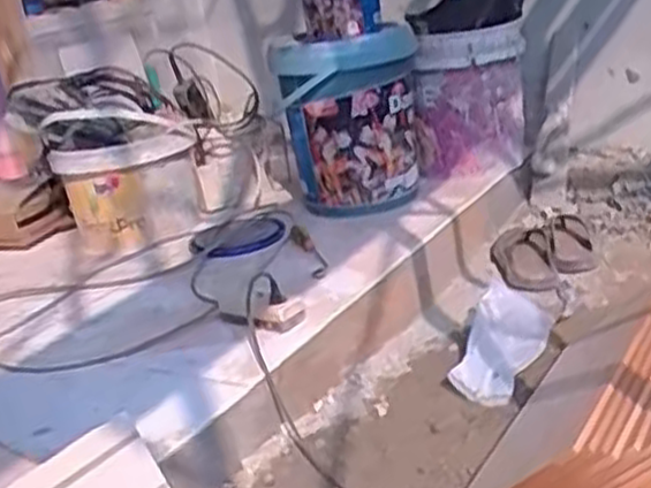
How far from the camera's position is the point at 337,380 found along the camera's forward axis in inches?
57.36

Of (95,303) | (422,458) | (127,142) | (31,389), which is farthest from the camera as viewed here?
(127,142)

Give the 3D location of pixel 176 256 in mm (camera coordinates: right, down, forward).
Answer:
(-311, 25, 1854)

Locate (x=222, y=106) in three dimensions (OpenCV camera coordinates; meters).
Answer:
(-0.259, -0.348, 2.235)

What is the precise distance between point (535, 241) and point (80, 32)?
50.67 inches

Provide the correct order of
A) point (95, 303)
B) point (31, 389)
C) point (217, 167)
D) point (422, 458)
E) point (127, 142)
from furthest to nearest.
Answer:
point (217, 167)
point (127, 142)
point (95, 303)
point (31, 389)
point (422, 458)

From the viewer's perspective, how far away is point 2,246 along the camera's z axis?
87.64 inches

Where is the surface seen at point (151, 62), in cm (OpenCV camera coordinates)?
(-38.7, -40.5, 197.8)

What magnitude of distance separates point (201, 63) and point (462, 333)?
106.4 centimetres

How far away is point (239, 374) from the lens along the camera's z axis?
4.265ft

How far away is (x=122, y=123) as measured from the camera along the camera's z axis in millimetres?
1911

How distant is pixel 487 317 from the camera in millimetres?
1534

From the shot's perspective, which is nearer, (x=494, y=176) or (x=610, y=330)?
(x=610, y=330)

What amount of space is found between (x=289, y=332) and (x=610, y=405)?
0.566 metres

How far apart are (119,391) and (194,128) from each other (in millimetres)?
803

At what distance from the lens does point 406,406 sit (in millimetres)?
1400

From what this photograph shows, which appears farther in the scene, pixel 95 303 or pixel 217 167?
pixel 217 167

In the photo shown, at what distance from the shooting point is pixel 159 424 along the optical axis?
3.901 feet

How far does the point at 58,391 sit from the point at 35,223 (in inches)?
34.84

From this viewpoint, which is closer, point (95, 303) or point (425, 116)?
point (95, 303)

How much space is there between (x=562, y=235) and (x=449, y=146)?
1.078ft

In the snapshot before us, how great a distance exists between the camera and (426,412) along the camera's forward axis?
1368 mm

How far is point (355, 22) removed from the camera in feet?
5.768
